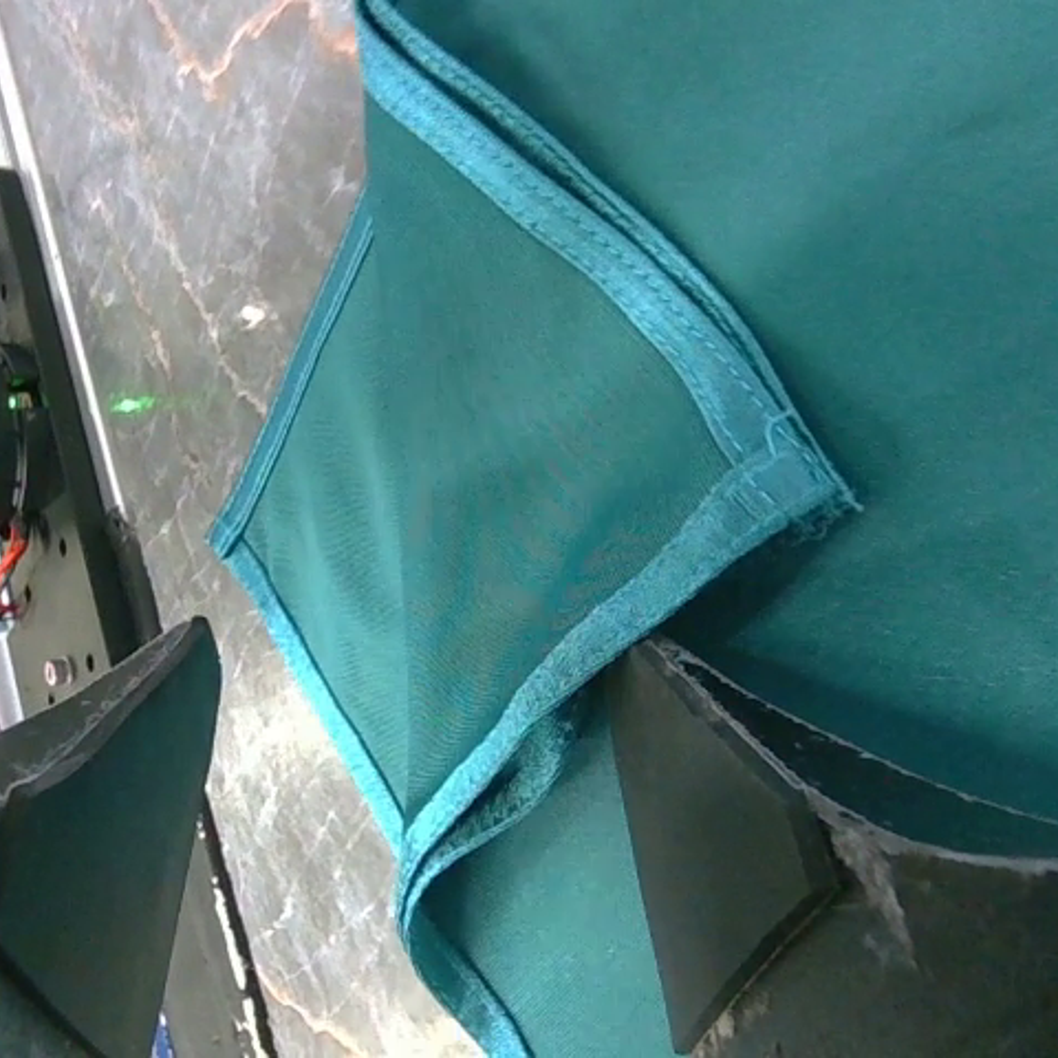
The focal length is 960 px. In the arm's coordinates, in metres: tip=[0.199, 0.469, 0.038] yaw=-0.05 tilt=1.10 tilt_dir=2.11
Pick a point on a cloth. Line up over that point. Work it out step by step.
Cloth: at (973, 221)
Going straight down, the gripper lands at: (511, 624)
Offset right in the image ≈ 0.070 m
Offset up in the image ≈ 0.056 m
Image right, in the arm's axes = (cos(yaw), sin(yaw)) = (cos(-0.05), sin(-0.05)) = (0.999, -0.050)
Image up, in the arm's axes = (-sin(yaw), cos(yaw)) = (0.050, 0.999)
Move = offset right × image right + offset up × image up = 0.070 × (0.999, -0.050) + 0.056 × (0.050, 0.999) = (0.073, 0.052) m
New position = tip + move = (0.199, 0.469) + (0.073, 0.052) = (0.272, 0.521) m
Length of the move = √(0.073² + 0.052²) = 0.090 m
Already lined up (within 0.02 m)? 0.090 ≥ 0.02, so no
